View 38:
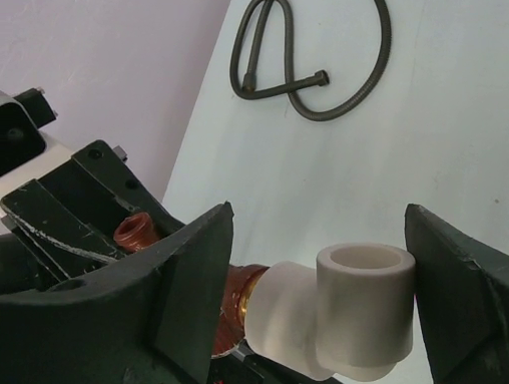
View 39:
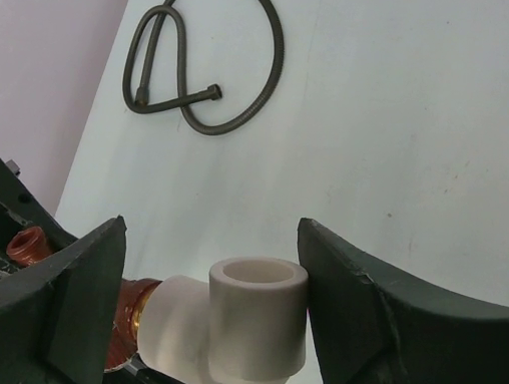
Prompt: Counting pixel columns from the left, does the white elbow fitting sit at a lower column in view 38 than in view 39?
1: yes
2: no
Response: 2

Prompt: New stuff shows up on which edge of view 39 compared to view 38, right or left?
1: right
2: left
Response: 1

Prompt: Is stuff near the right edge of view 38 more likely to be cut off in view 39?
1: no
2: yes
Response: 1

